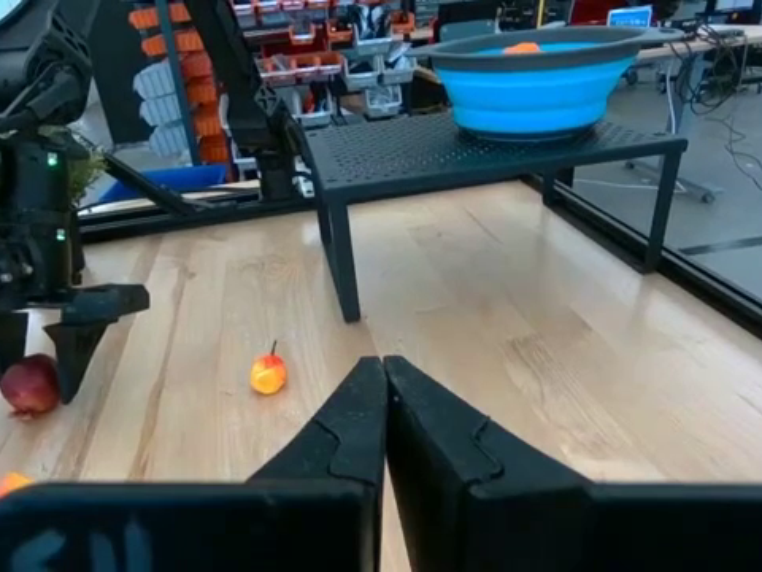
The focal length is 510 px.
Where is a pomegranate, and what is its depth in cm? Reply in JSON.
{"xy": [29, 383], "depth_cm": 40.7}
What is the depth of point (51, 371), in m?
0.424
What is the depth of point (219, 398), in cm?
41.8
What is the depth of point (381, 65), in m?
2.205
